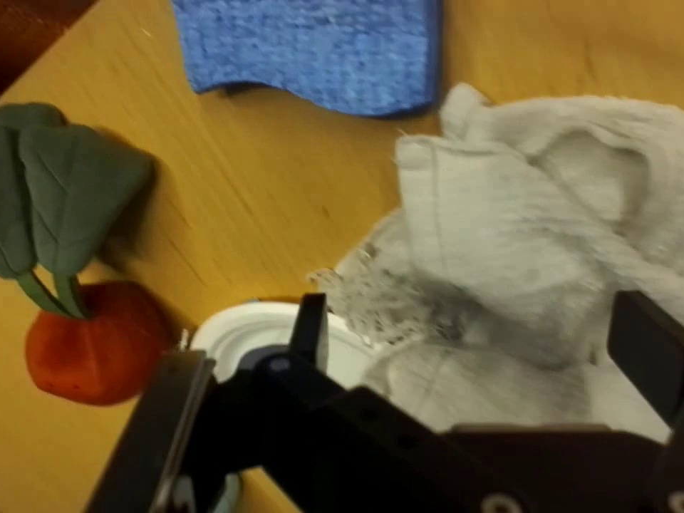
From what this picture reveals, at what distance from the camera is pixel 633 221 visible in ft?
0.65

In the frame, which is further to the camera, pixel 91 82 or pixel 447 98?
pixel 91 82

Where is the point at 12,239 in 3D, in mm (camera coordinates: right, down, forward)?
(-174, -9, 292)

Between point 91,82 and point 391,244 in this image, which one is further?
point 91,82

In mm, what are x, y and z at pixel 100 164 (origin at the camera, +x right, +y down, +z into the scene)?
(-125, -48, 283)

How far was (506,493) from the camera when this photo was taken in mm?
68

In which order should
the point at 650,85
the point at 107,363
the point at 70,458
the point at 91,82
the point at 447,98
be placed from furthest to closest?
the point at 70,458 → the point at 107,363 → the point at 91,82 → the point at 447,98 → the point at 650,85

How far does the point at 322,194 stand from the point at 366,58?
84 millimetres

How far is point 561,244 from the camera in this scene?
19.7cm

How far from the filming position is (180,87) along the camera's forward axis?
0.27 metres

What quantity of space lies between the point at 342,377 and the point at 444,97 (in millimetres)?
180

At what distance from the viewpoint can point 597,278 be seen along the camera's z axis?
196mm

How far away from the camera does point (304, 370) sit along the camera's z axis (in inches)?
4.34

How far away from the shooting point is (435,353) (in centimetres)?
24.0

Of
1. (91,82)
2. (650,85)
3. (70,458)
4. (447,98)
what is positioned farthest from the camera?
(70,458)

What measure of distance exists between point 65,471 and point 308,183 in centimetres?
46.5

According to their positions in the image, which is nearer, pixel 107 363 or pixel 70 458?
pixel 107 363

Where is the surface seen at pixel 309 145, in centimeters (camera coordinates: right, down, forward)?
(-1.6, -5.5, 26.1)

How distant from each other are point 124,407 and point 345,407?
41.4cm

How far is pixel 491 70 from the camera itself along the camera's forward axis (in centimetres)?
21.1

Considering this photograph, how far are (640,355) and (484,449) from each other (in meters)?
0.08

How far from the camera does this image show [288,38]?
0.700 feet
